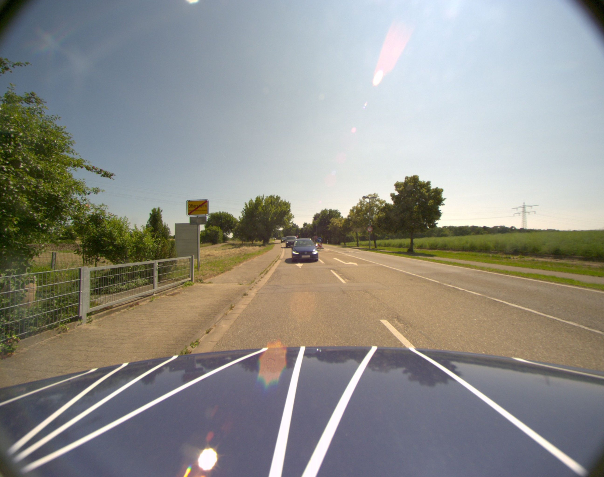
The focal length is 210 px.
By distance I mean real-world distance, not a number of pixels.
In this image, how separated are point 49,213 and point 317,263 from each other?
38.5ft

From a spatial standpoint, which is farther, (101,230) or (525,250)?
(525,250)

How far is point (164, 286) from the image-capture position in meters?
7.18

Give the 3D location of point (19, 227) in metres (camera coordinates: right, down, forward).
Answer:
(-3.77, -0.18, 2.82)

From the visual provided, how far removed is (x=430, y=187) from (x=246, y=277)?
24185 millimetres

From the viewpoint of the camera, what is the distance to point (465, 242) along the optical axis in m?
24.6

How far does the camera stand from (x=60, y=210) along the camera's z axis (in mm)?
3208

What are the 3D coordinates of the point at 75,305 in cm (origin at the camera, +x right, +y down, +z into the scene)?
(-384, 110, 358)

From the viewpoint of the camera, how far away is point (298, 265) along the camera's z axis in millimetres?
13302

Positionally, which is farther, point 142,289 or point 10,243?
point 142,289

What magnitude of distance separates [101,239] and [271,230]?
159 ft

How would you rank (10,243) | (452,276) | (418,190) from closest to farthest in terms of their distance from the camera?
(10,243) → (452,276) → (418,190)

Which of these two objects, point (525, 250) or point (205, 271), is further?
point (525, 250)

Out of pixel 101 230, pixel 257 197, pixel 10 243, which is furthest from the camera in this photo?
pixel 257 197

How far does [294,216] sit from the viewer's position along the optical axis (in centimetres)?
5950

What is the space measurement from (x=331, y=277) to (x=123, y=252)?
6933 millimetres

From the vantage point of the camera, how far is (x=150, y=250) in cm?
667

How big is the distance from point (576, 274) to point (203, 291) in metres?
16.4

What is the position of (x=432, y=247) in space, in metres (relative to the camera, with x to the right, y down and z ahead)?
(18.07, 0.95, 29.56)

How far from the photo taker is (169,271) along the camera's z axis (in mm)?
7191

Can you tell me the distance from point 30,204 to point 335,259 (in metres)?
15.0

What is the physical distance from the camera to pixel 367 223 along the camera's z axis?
3193cm

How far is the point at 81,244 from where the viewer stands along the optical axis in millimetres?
5520
